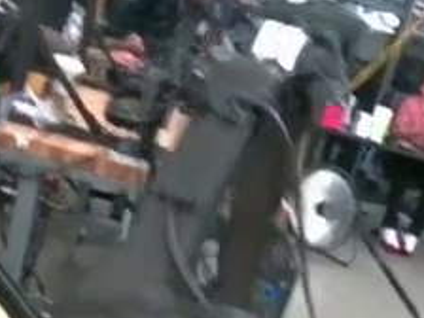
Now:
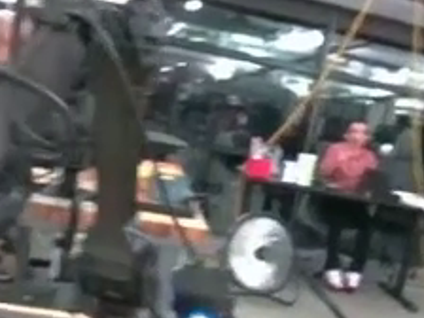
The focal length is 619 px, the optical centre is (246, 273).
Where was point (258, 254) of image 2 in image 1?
[318, 209]
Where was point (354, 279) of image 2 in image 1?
[412, 242]
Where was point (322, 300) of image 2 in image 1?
[378, 262]
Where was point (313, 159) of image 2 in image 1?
[388, 114]
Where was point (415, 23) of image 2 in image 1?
out of view
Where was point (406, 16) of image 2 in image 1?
out of view
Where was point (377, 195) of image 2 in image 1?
out of view
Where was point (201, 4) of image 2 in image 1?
out of view
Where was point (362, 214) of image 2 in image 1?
out of view
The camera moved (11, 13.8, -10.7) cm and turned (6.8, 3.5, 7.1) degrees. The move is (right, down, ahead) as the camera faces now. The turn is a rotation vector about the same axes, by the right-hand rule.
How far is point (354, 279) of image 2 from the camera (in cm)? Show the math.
In image 1: (412, 242)
Lens distortion: small
Without the rotation = (412, 242) rotated by (-6.8, -3.5, -7.1) degrees = (372, 298)
Disparity in y = 298 − 279 = 19 px
Pixels from centre = 298 − 273 = 25 px
Depth = (focal length × move down − pixels from centre × move ahead) ÷ disparity = (619 × 13.8 − 25 × (-10.7)) ÷ 19 = (8542.2 − (-267.5)) ÷ 19 = 8809.7 ÷ 19 = 463.7 cm
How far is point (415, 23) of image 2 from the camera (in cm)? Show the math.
In image 1: out of view, so can't triangulate
Depth ≈ 453.2 cm
